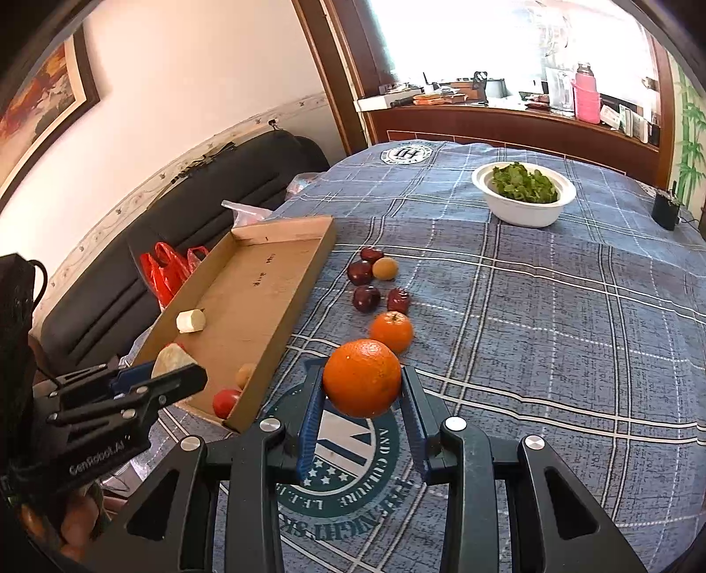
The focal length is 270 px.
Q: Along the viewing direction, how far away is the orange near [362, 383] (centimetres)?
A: Around 10.2 cm
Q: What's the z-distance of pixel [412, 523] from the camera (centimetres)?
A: Around 13.0 cm
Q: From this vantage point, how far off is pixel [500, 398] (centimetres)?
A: Around 17.4 cm
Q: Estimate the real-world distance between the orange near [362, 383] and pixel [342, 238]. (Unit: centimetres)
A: Around 30.5 cm
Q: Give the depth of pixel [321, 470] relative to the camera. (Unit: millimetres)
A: Around 172 mm
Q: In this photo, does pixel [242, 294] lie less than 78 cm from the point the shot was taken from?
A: Yes
